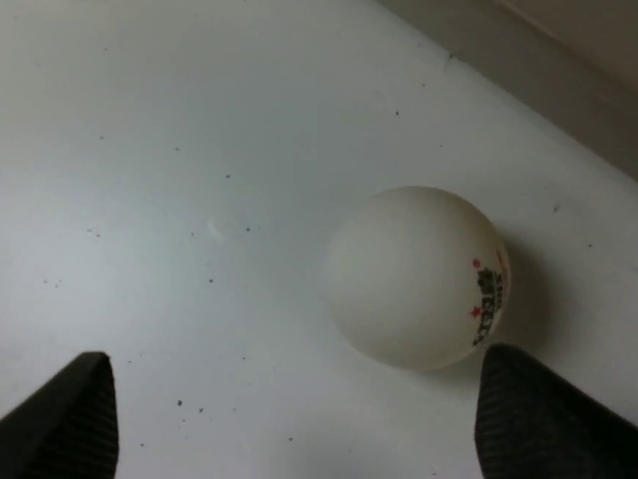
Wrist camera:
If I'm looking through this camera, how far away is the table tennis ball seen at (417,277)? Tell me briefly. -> The camera is separated from the table tennis ball seen at (417,277) by 0.137 m.
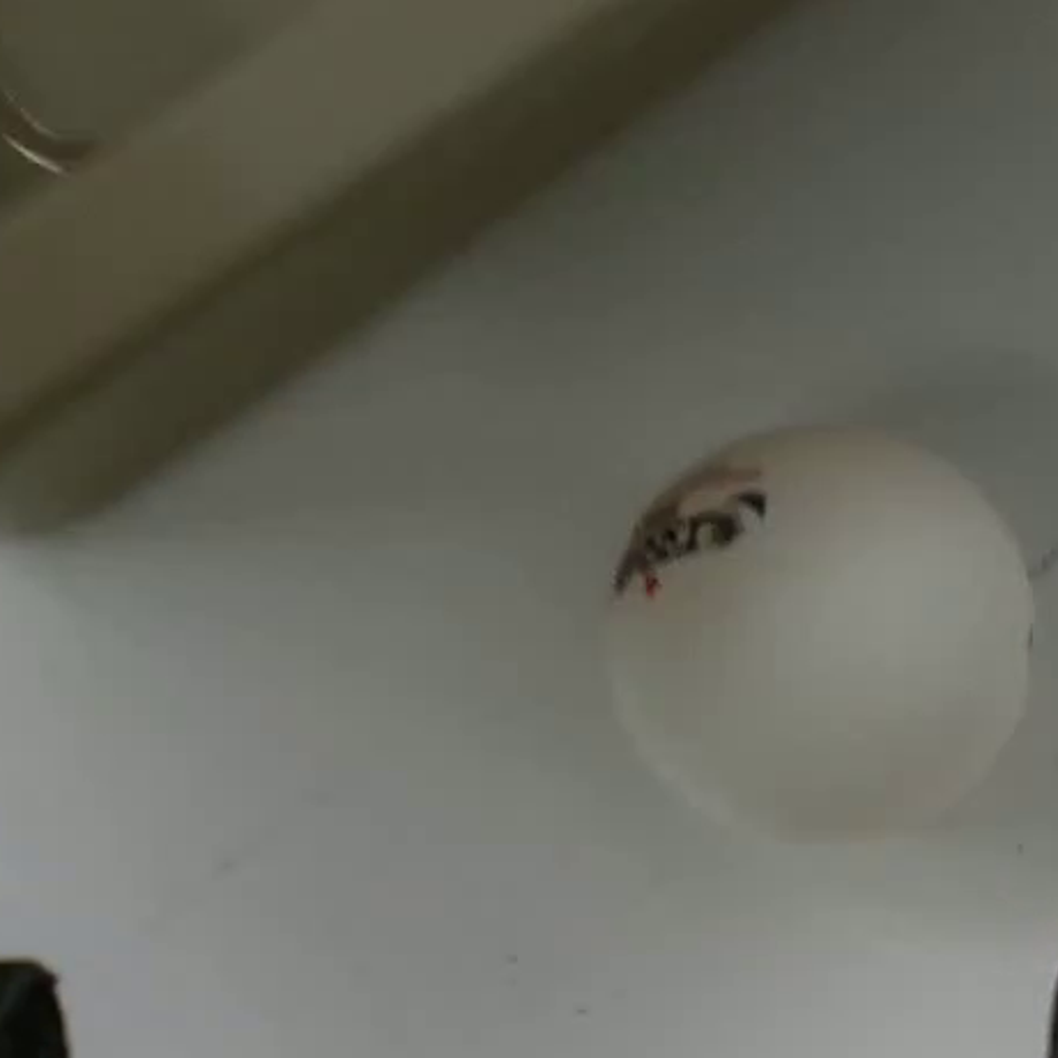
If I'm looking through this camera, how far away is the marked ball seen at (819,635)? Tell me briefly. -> The camera is separated from the marked ball seen at (819,635) by 0.193 m.
